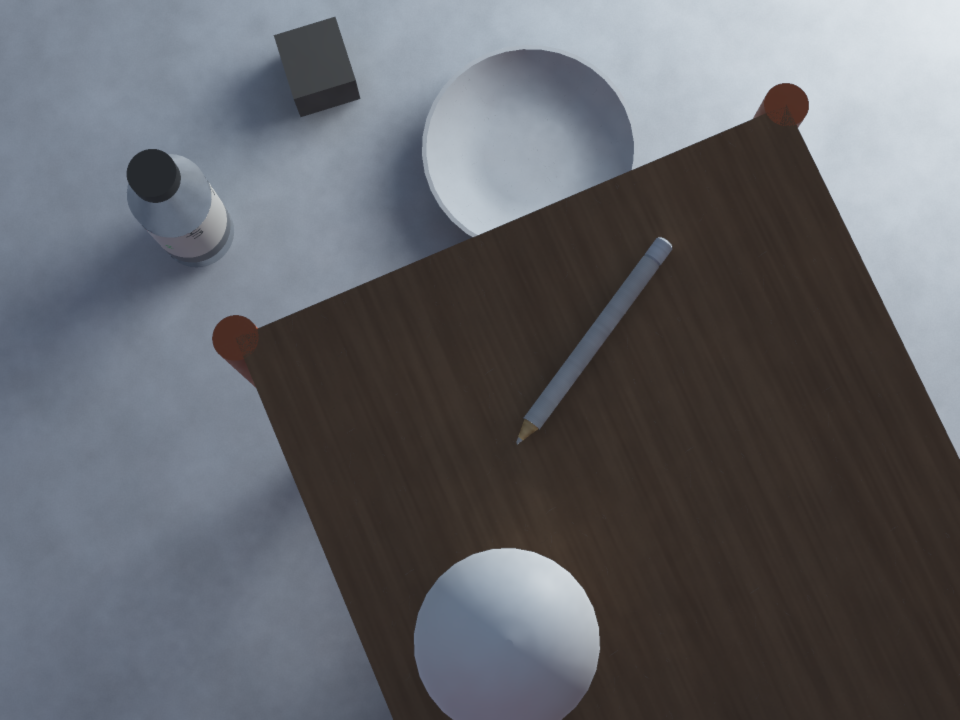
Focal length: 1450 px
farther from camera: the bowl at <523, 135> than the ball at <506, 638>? Yes.
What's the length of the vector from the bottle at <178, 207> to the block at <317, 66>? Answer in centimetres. roughly 16.2 centimetres
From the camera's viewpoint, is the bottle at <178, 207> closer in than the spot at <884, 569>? No.
